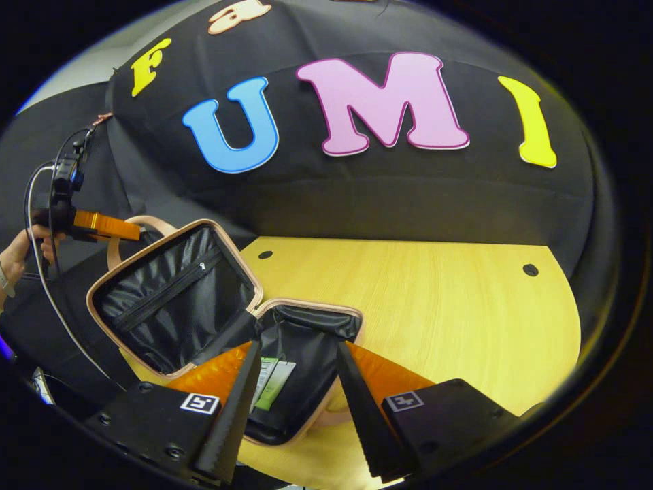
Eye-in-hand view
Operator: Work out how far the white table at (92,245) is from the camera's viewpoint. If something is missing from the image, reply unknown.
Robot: unknown
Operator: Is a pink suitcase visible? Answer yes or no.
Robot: Yes.
